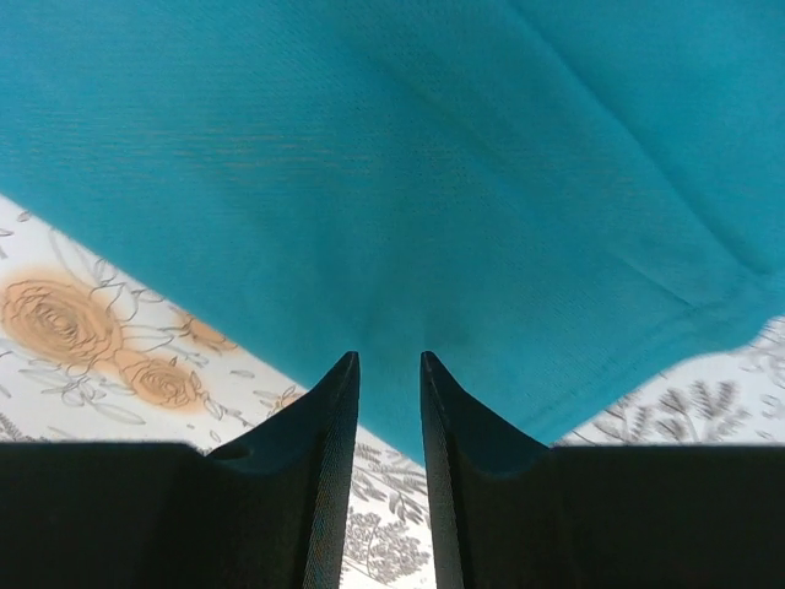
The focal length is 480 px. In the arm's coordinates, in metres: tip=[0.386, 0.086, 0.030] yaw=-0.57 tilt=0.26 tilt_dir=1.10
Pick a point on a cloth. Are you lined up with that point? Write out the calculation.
Cloth: at (528, 190)
Where the gripper would land: (390, 322)
Error right in the picture ≈ 0.039 m
Error up in the picture ≈ 0.049 m
Picture right, in the arm's axes = (cos(yaw), sin(yaw)) = (cos(-0.57), sin(-0.57)) = (0.842, -0.540)
Picture up, in the arm's axes = (-sin(yaw), cos(yaw)) = (0.540, 0.842)
Move = error right · picture right + error up · picture up = 0.039 · (0.842, -0.540) + 0.049 · (0.540, 0.842) = (0.059, 0.020) m
Goal = tip + move = (0.386, 0.086) + (0.059, 0.020) = (0.445, 0.106) m
Length of the move = √(0.059² + 0.020²) = 0.062 m
Lined up (within 0.02 m)? 0.062 ≥ 0.02, so no
